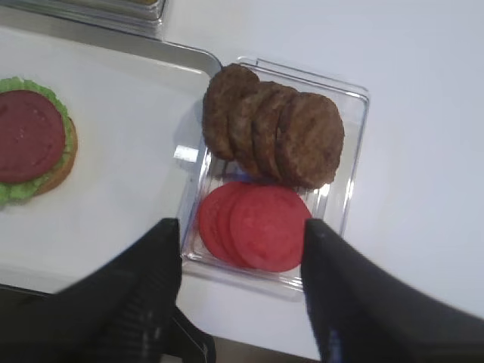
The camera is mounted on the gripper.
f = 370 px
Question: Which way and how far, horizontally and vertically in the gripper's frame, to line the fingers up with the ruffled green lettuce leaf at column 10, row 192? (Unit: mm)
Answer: 200 millimeters left and 69 millimeters down

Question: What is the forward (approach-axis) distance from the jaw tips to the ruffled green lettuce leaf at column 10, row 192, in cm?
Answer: 18.9 centimeters

